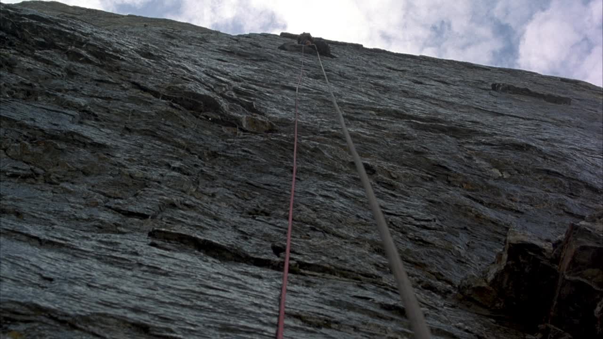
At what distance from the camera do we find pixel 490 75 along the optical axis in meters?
21.5

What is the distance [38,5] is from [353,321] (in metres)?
21.2

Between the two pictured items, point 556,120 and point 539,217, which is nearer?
point 539,217

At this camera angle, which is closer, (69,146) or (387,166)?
(69,146)

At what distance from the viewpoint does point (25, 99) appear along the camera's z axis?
700 centimetres

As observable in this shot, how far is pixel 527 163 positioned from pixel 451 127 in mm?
2000

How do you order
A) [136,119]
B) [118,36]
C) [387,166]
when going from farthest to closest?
[118,36]
[387,166]
[136,119]

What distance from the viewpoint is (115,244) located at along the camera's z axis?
4945 mm

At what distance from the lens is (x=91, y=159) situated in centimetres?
639

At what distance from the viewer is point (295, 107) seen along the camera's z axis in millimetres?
10992

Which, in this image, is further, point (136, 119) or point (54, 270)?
point (136, 119)

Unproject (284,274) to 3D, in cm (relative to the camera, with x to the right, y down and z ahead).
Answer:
(-16, 99, 468)

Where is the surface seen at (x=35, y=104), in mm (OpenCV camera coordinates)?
(-3707, -901, 6914)

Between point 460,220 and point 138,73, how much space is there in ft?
20.8

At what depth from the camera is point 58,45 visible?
893 centimetres

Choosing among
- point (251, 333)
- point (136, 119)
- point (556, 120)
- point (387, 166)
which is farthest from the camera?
point (556, 120)

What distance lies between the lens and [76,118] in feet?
23.4

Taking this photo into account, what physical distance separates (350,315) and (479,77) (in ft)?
58.3

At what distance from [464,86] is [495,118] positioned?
438cm

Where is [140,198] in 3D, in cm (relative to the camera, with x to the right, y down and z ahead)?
(-193, 35, 597)

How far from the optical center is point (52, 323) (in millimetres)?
3570

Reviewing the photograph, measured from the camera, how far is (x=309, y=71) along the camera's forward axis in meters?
15.4

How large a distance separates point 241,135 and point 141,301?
4.88m
